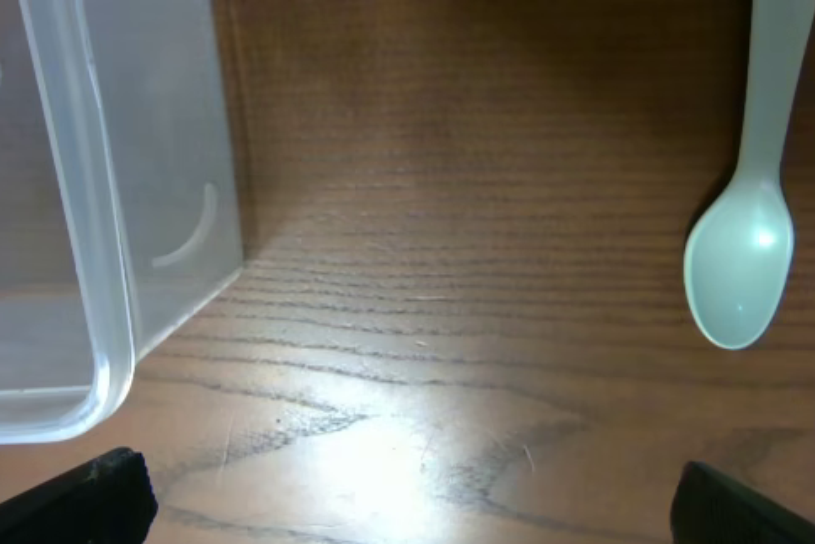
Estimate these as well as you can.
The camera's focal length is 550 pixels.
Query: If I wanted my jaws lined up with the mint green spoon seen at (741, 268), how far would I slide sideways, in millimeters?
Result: 111 millimeters right
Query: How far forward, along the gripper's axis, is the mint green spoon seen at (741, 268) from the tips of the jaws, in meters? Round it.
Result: 0.10 meters
